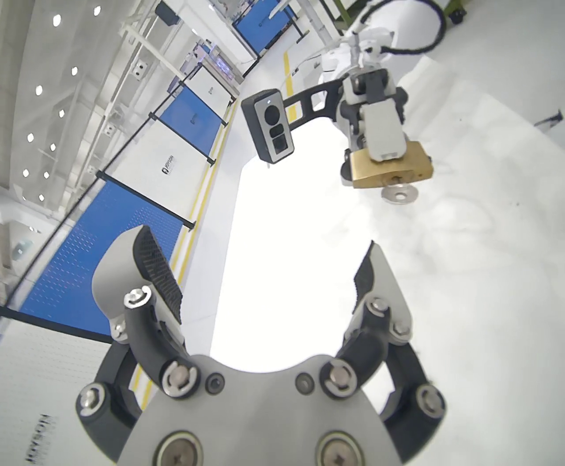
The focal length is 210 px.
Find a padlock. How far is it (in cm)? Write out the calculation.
Pixel: (390, 166)
Edge pixels: (352, 171), (430, 158)
Apparent span = √((430 - 352)² + (171 - 158)²) = 79 px
True span ≈ 4.6 cm
Distance = focal length × true span / apparent span = 210 × 4.6 / 79 = 12.2 cm
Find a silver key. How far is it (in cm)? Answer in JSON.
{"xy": [397, 194], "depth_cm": 13.2}
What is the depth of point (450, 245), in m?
0.23
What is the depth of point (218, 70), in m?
4.61
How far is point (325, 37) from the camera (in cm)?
183.0
